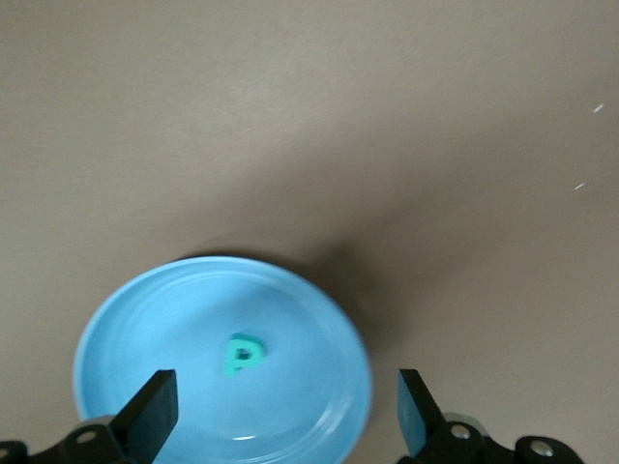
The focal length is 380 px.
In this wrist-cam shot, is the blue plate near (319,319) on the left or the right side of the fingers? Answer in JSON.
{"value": "right"}
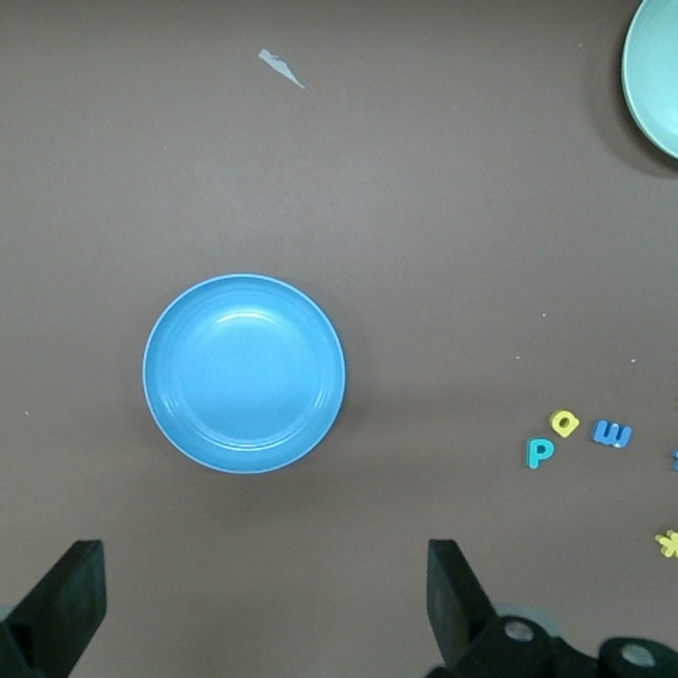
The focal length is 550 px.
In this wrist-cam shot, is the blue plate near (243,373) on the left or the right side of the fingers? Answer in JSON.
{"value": "left"}
